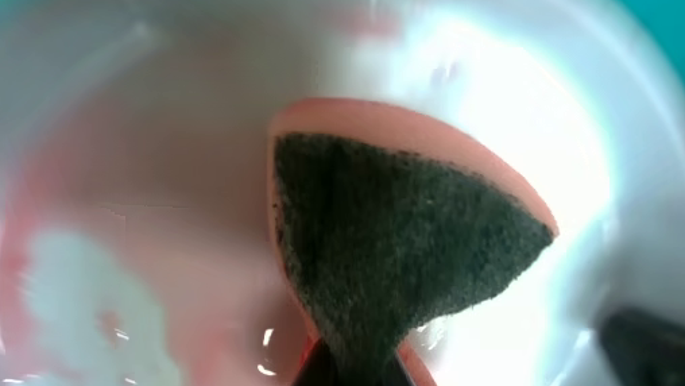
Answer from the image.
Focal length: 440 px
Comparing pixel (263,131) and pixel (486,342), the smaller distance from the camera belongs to pixel (263,131).
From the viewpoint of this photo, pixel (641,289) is 0.130 m away.
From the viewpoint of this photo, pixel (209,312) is 0.113 m away.
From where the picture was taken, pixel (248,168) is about 0.102 m away.
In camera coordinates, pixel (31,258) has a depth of 0.105 m.
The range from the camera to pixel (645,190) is 0.120 m.
